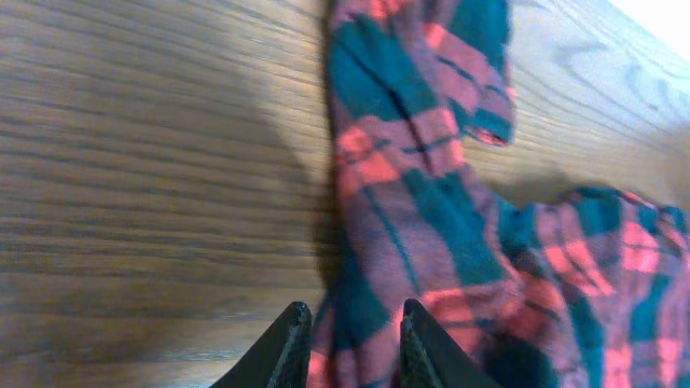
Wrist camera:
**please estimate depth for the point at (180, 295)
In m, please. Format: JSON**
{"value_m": 0.112}

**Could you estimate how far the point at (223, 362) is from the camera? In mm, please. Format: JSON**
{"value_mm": 116}

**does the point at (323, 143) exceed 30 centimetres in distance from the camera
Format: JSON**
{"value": false}

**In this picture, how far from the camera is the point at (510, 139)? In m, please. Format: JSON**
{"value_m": 0.226}

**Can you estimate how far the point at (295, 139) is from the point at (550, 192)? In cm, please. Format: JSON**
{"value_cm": 19.0}

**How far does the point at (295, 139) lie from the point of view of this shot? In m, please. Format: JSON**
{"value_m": 0.144}

